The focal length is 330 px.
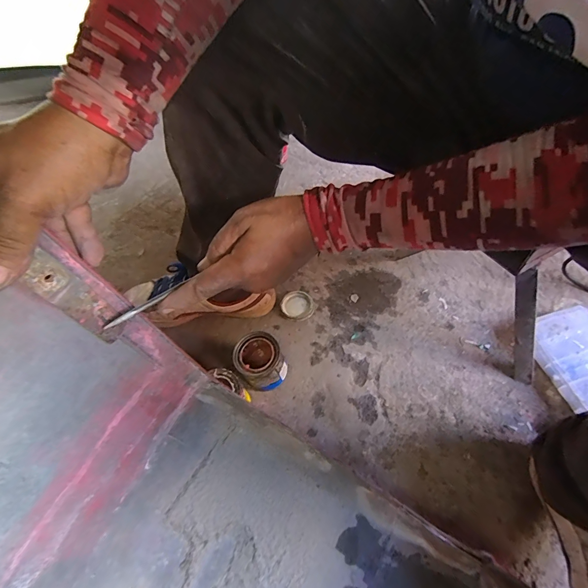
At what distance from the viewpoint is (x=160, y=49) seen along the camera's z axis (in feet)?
0.669

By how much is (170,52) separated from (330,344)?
1.533 feet

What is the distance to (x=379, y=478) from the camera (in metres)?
0.465

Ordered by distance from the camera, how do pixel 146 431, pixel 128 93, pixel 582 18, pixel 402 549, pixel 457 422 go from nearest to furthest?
pixel 582 18, pixel 128 93, pixel 146 431, pixel 402 549, pixel 457 422

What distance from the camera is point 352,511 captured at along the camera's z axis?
437 mm

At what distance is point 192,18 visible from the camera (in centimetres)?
20.9

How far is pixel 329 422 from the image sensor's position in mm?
516

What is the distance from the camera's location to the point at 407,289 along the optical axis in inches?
25.13

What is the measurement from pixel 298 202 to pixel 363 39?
14.7cm

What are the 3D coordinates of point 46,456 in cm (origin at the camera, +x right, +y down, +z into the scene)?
(-21.0, 13.8, 28.3)

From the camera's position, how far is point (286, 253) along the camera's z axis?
0.949 feet

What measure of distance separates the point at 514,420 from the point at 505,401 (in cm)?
2.7

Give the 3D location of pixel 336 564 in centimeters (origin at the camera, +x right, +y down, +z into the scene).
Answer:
(5.2, 33.5, 41.3)

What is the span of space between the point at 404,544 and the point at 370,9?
57.3cm

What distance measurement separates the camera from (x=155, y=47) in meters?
0.202

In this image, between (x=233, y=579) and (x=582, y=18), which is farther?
(x=233, y=579)

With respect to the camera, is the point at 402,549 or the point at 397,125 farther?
the point at 402,549

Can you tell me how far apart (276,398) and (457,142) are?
0.428 m

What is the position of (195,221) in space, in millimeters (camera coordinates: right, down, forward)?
(-127, -94, 431)

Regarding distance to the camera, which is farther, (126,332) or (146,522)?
(146,522)

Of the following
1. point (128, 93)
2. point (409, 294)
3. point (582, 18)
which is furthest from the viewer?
point (409, 294)

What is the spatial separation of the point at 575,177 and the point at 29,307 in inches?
14.55

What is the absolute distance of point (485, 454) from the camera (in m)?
0.473
